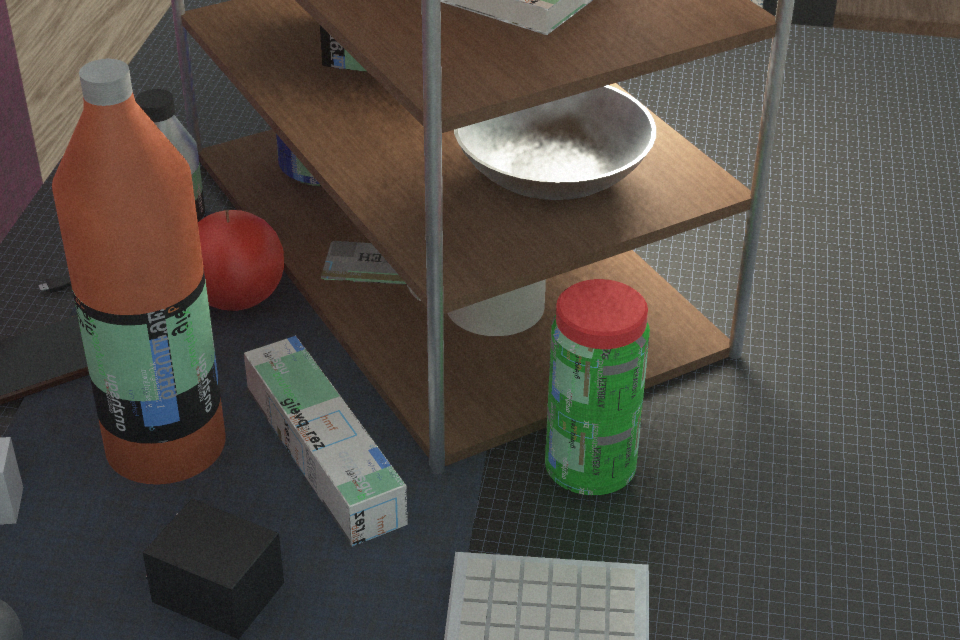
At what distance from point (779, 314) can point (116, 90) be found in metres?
0.586

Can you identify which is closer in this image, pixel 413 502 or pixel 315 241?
pixel 413 502

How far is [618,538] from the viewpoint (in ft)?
3.461

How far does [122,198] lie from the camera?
37.17 inches

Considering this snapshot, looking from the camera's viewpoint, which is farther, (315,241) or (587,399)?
(315,241)

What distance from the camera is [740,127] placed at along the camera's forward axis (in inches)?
58.31

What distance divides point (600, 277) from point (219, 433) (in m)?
0.354

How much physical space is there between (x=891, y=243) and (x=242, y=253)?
56.3 centimetres

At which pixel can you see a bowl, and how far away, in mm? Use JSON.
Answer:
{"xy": [562, 144], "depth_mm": 1160}

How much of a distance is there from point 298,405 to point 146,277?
0.171 m

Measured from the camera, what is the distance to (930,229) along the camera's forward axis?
1.349m

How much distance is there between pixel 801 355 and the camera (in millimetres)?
1211

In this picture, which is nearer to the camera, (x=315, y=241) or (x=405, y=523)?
(x=405, y=523)

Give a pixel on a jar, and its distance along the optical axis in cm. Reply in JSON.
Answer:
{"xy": [596, 386], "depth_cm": 101.5}

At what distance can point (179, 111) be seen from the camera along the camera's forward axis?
1496 mm

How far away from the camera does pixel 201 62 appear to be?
1573 millimetres

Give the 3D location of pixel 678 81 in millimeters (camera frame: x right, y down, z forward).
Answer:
(202, -243, 1550)

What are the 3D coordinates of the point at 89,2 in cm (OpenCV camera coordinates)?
(-94.7, -77.0, 368.7)

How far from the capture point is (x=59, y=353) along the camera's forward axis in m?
1.191
